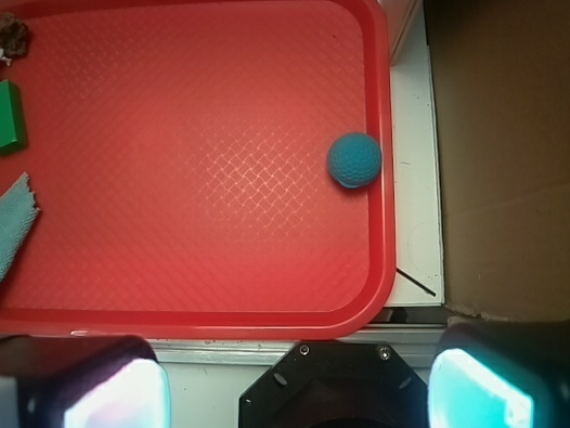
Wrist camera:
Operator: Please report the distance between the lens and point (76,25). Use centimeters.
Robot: It's about 34.1 cm away.
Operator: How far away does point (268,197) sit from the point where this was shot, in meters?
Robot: 0.319 m or so.
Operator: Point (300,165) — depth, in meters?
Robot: Maybe 0.323 m.
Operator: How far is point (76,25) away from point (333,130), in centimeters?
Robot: 27.3 cm
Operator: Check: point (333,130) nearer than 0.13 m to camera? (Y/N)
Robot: N
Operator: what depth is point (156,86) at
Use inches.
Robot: It's 13.0 in away.
